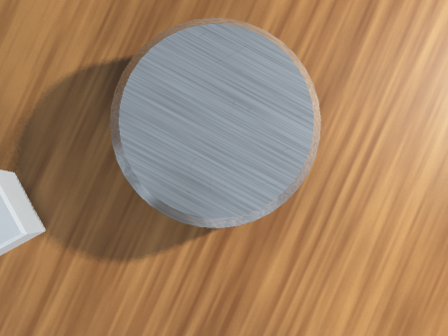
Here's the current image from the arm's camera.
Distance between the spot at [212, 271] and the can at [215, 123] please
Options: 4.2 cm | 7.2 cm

7.2 cm

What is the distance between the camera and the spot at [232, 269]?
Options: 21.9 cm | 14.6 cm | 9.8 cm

21.9 cm

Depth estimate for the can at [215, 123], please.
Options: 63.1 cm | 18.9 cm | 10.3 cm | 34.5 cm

18.9 cm

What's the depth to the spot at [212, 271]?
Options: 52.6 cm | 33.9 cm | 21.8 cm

21.8 cm

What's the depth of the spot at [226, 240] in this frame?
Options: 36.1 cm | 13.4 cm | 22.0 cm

22.0 cm

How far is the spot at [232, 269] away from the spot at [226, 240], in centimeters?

1.4 cm

